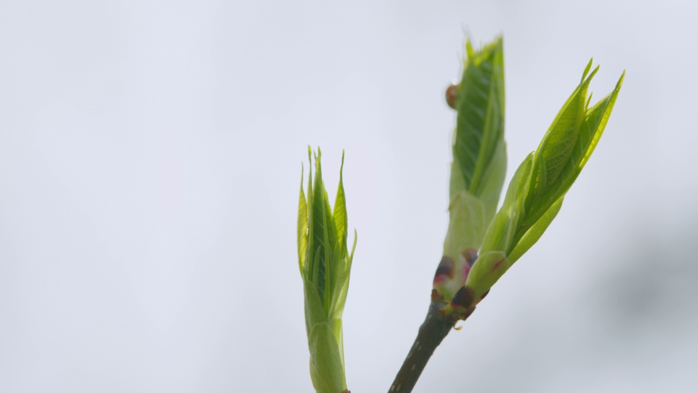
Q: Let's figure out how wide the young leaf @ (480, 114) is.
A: roughly 0.3 inches
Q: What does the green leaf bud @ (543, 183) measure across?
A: roughly 0.3 inches
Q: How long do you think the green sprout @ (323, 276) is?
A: roughly 1.6 inches
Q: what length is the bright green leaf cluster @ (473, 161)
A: roughly 1.7 inches
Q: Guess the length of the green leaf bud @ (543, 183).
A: roughly 1.7 inches
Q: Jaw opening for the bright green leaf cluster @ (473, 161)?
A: roughly 0.3 inches
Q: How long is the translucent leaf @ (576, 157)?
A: roughly 1.2 inches
